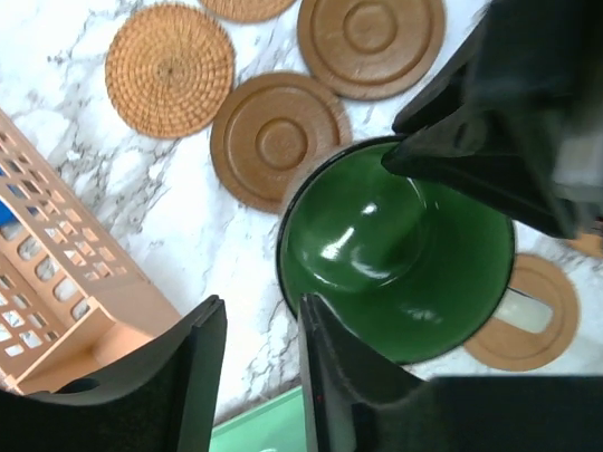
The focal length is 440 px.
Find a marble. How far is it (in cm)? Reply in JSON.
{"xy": [34, 36], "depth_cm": 36.5}
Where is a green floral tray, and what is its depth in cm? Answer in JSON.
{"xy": [257, 450], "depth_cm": 35.6}
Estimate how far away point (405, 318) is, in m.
0.218
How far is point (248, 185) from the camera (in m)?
0.341
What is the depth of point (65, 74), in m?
0.363
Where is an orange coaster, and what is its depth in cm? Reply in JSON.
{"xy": [170, 59], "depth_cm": 34.8}
